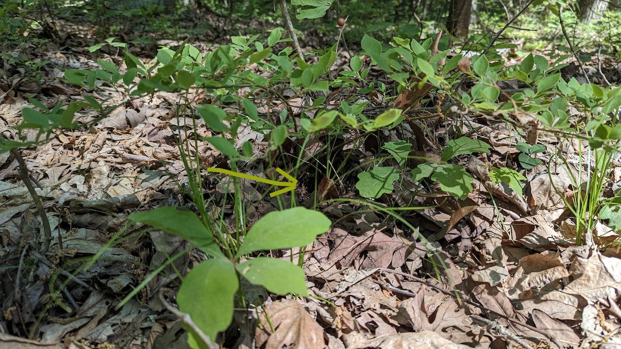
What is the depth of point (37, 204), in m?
0.450
